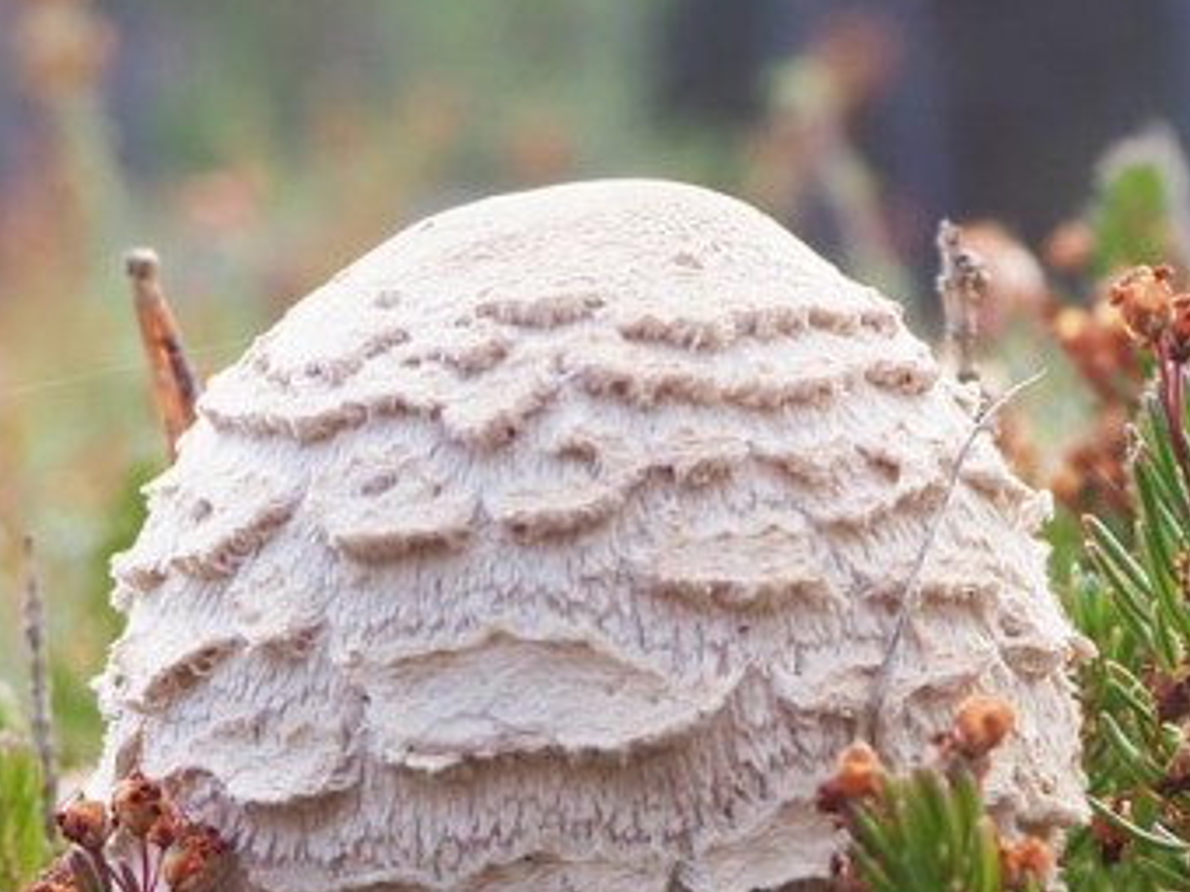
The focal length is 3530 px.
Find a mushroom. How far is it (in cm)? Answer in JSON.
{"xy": [575, 687], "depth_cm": 25.2}
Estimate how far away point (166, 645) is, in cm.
26.7
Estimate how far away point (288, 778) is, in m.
0.257
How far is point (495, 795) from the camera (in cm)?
25.2
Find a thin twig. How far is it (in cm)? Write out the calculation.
Position in the image: (925, 550)
Opposite edges: (866, 736), (1034, 372)
Apparent span = sqrt((1034 - 866)^2 + (736 - 372)^2) = 401 px
Actual span ≈ 2.9 cm
Depth = focal length * actual span / apparent span = 3530 * 2.9 / 401 = 25.5 cm
